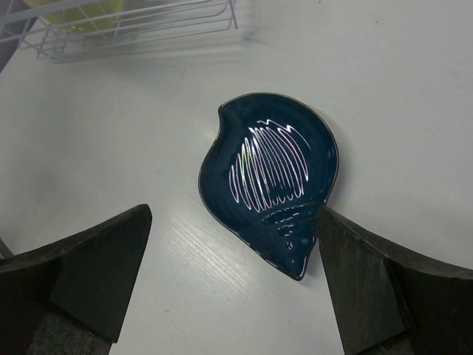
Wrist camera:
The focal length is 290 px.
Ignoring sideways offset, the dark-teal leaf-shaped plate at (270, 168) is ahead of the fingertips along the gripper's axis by 13.2 cm.
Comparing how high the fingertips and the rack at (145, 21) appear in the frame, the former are lower.
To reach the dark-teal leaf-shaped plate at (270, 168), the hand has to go right.
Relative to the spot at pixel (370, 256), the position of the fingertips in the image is higher.
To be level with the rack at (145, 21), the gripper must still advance 40.7 cm.
